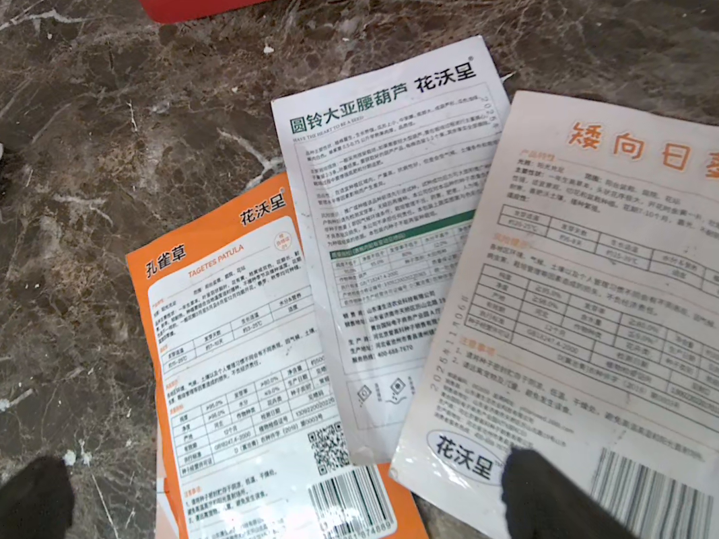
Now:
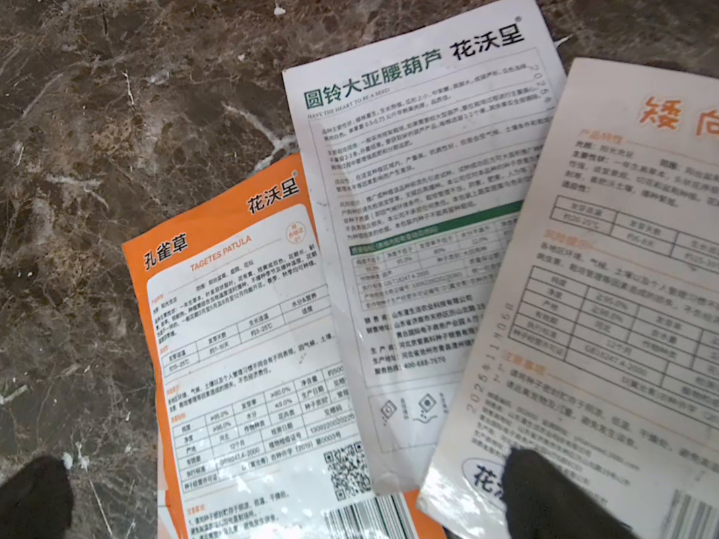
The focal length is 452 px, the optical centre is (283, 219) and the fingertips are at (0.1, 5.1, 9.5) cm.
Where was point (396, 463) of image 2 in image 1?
[370, 439]
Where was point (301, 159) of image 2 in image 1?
[288, 177]
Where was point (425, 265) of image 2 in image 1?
[395, 266]
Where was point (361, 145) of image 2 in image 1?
[340, 164]
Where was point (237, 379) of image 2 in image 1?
[231, 372]
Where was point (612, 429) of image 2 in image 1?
[550, 399]
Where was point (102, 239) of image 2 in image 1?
[106, 252]
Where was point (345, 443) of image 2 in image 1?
[326, 423]
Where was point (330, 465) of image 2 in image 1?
[314, 444]
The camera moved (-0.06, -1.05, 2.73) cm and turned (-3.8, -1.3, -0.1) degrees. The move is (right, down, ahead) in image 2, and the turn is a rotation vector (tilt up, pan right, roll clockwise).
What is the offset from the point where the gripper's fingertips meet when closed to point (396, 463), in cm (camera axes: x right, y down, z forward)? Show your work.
Same point in image 1: (370, 439)
Lens distortion: small
With the camera's turn undone = (370, 439) rotated by (3.8, 1.3, 0.1) degrees = (378, 404)
Disparity in y = 404 - 463 = -59 px
Pixels from centre = 404 - 219 = 185 px
Depth = (focal length · move down - pixels from centre · move ahead) / disparity = (452 · (-1.05) - 185 · 2.73) / (-59) = (-474.6 - 505.05) / (-59) = -979.65 / (-59) = 16.6 cm
Right of the camera ≈ 4.1 cm
Down from the camera ≈ 8.4 cm
Offset = (right, down, depth) - fingertips = (4.1, 8.4, 16.6) - (0.1, 5.1, 9.5) = (4.0, 3.3, 7.1) cm
Between the fingers? no
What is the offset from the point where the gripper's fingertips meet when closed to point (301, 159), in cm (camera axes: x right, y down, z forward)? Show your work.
Same point in image 1: (288, 177)
Lens distortion: small, but non-square pixels can throw off triangulation
Depth by eye ≈ 20.4 cm
Right of the camera ≈ 0.8 cm
Down from the camera ≈ -2.5 cm
Offset = (right, down, depth) - fingertips = (0.8, -2.5, 20.4) - (0.1, 5.1, 9.5) = (0.7, -7.6, 10.9) cm
Between the fingers? no
